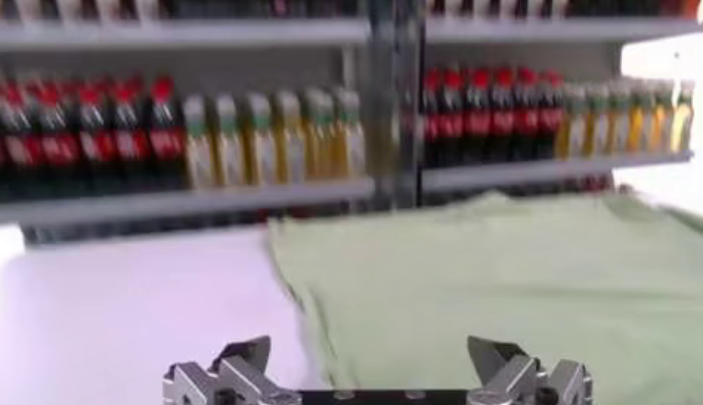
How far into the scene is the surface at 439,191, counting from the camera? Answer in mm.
1466
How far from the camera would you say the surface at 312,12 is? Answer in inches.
43.8
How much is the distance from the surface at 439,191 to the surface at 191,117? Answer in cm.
75.0
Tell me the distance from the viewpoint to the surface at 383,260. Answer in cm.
54.8
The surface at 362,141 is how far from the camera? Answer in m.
1.172
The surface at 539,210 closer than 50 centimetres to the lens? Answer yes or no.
no
